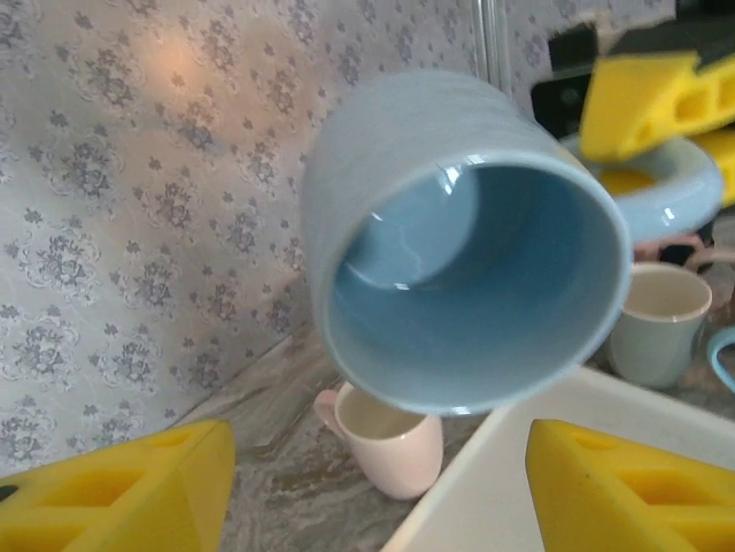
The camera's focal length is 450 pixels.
From the camera, how far is the surface at [256, 340]? (in m)
Answer: 0.590
Depth to the small pink mug near [385, 443], please. (in m)
Answer: 0.323
whether the surface at [649, 219] is farther from the viewer than the surface at [32, 41]
Answer yes or no.
Answer: No
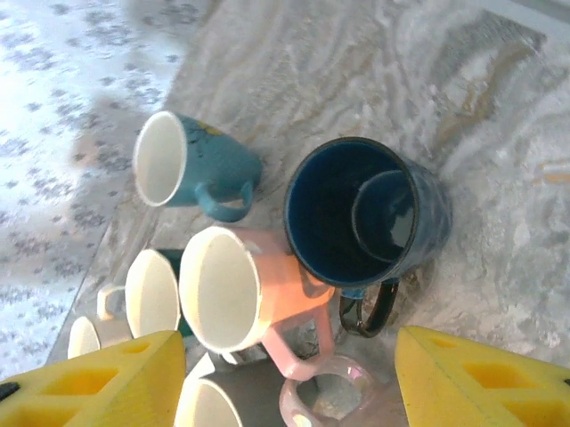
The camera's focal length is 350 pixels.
From the camera, how far is the surface at [360, 140]? (in m)
Answer: 0.198
Depth to the upright dark blue mug near [365, 210], please. (in m)
Answer: 0.280
whether the surface at [338, 128] is farther from the viewer than the surface at [175, 311]
Answer yes or no.
Answer: Yes
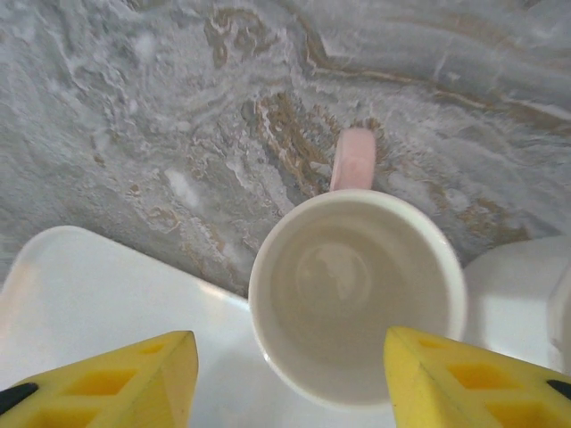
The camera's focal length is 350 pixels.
From the camera, how far is the surface at [455, 165]? (in m)
Answer: 0.237
Depth to the pink mug near [357, 285], please. (in m)
Answer: 0.230
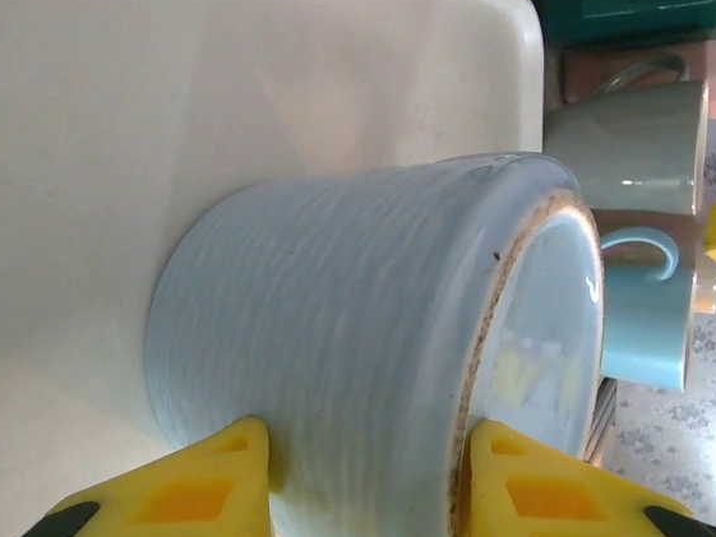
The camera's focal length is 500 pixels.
From the camera, how far is the ribbed side wall near [329, 291]? (in m)
Answer: 0.088
Depth to the surface at [638, 12], please. (in m)
Answer: 0.305
